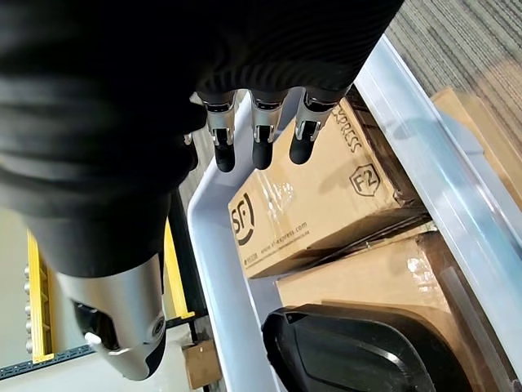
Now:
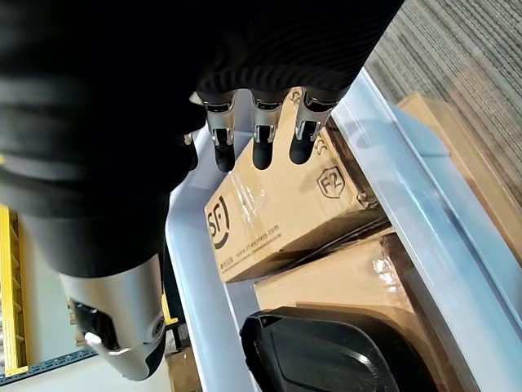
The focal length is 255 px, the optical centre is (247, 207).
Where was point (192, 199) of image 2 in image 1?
[217, 196]
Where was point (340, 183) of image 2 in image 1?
[375, 181]
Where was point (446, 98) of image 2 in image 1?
[478, 93]
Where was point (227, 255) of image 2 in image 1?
[252, 251]
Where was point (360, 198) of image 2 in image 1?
[397, 196]
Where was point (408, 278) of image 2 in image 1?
[444, 278]
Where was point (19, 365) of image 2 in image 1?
[45, 352]
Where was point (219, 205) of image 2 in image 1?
[244, 202]
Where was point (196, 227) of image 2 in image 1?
[219, 223]
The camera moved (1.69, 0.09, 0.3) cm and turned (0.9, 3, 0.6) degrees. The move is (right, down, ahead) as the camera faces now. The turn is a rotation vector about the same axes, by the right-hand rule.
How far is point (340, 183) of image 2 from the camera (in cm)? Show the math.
Same point in image 1: (375, 181)
Lens distortion: small
With the camera's turn undone = (375, 181) rotated by (-0.9, -3, -0.6) degrees = (358, 184)
Disparity in x = 358 - 340 = 18 px
Pixels from centre = 358 - 247 = 111 px
Depth = (focal length · move right - pixels from centre · move ahead) / disparity = (255 · 1.69 - 111 · 0.3) / 18 = (430.95 - 33.3) / 18 = 397.65 / 18 = 22.1 cm
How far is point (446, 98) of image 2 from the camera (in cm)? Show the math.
Same point in image 1: (478, 93)
Lens distortion: small
With the camera's turn undone = (478, 93) rotated by (-0.9, -3, -0.6) degrees = (452, 100)
Disparity in x = 452 - 446 = 6 px, too small to triangulate
Depth ≈ 49.3 cm
